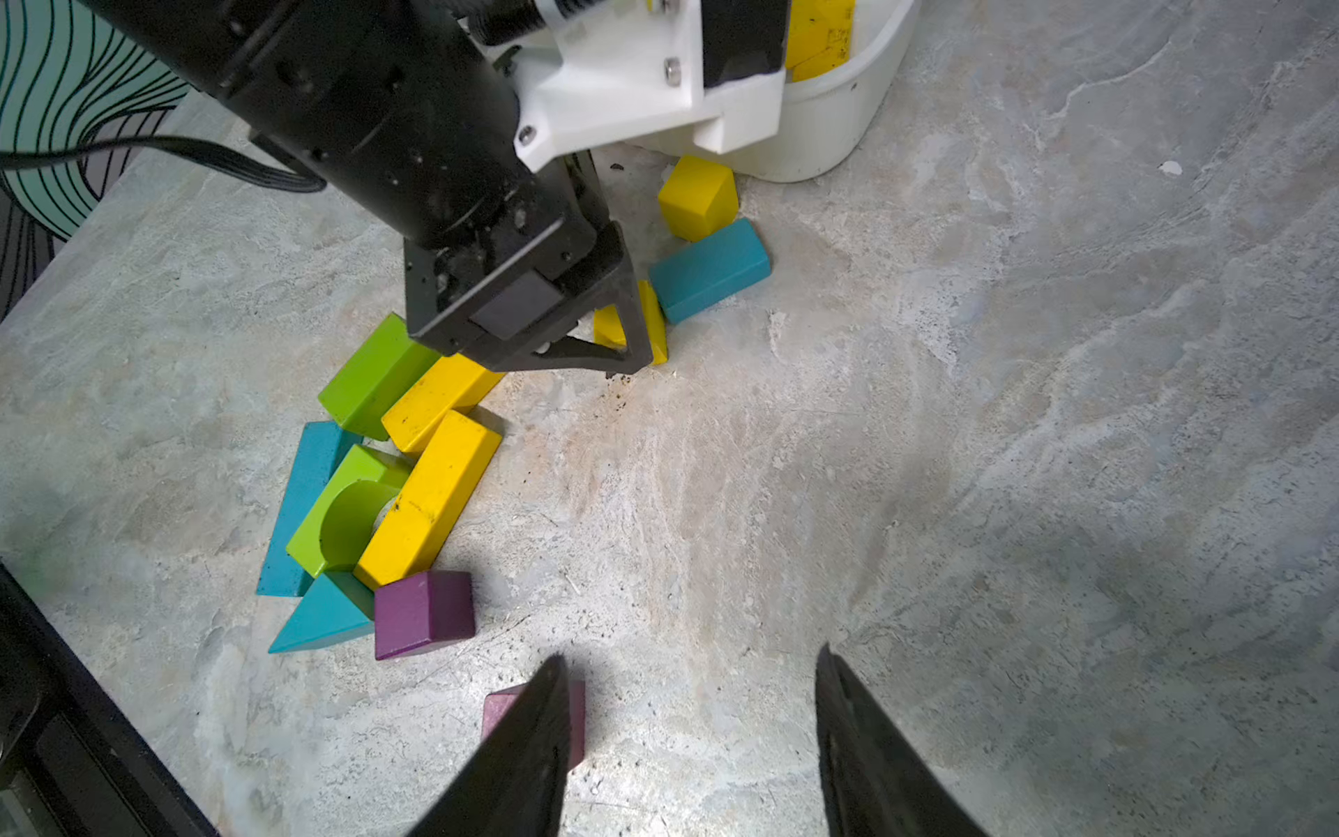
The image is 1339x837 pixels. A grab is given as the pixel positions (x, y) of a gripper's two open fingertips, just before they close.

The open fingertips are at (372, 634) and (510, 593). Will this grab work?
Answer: No

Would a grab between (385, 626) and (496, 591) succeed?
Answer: No

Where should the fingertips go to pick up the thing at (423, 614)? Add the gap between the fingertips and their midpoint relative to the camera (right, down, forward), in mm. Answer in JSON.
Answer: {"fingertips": [[438, 707], [441, 528]], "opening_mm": 76, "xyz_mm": [-117, 90, 228]}

